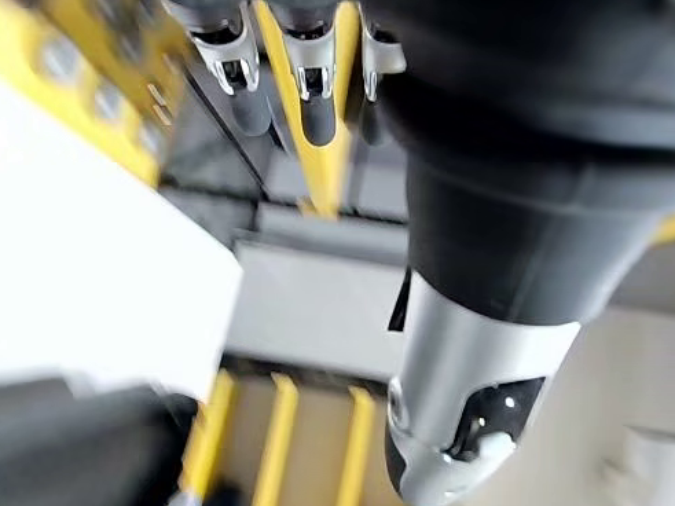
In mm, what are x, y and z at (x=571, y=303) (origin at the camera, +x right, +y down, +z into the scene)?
(41, 9, 70)

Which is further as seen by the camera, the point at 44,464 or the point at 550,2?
the point at 44,464

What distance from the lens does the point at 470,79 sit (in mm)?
54

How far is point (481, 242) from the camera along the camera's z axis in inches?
2.59

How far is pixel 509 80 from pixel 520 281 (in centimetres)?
3.3

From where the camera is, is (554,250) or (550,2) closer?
(550,2)

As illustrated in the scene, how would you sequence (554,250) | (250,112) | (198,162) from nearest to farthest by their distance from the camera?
(554,250)
(250,112)
(198,162)

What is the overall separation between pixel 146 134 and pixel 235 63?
2.081ft

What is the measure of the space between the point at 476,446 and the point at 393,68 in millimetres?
108

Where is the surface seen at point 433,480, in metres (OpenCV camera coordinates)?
(0.029, 0.067, 0.122)

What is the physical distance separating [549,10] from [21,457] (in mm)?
242

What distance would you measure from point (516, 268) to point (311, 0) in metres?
0.058

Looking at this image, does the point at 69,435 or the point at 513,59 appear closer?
the point at 513,59

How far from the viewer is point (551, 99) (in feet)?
0.158

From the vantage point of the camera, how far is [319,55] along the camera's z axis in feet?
0.425

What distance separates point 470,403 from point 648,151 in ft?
0.220

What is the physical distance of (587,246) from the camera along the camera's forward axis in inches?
2.28

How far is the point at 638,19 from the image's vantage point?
0.038 metres

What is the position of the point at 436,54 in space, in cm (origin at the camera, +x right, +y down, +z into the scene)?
(1.4, -2.8, 5.5)

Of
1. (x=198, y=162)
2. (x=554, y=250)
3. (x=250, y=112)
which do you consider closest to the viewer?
(x=554, y=250)

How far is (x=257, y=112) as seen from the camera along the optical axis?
17.3 centimetres

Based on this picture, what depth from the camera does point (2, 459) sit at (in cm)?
18.3

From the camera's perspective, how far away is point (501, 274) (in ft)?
0.223
